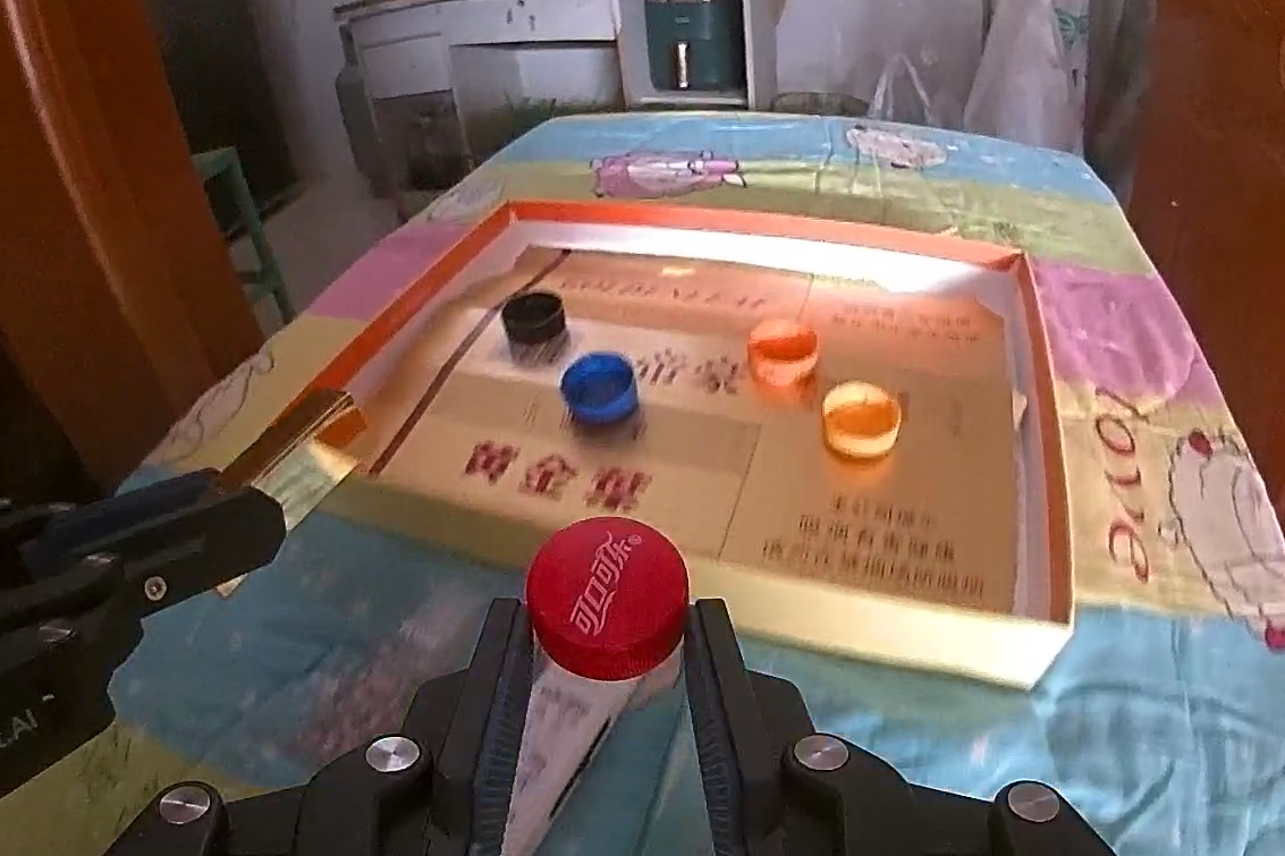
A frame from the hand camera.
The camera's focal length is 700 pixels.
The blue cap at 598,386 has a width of 30mm.
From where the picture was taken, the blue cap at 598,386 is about 282mm away.
